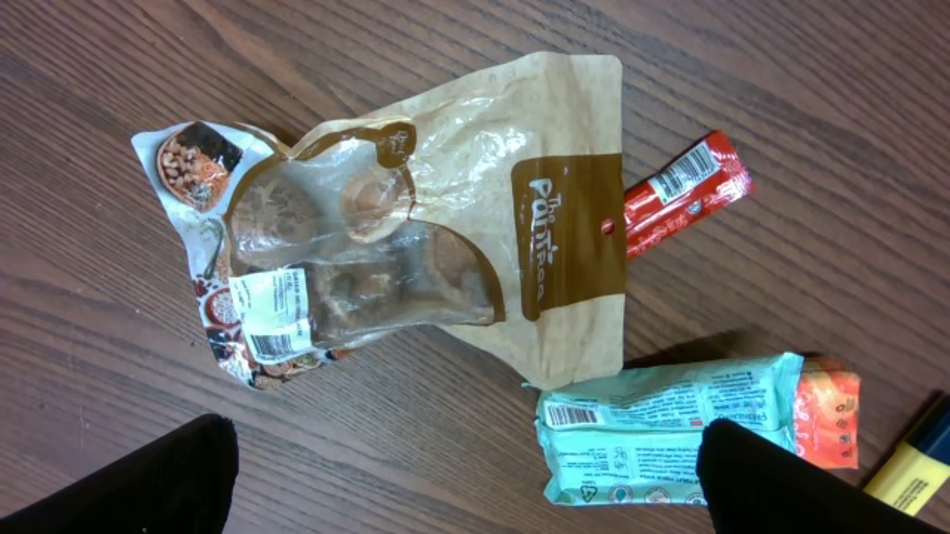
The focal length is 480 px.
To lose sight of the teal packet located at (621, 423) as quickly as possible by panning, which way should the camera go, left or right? left
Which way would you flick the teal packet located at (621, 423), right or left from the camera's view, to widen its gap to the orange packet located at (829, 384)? left
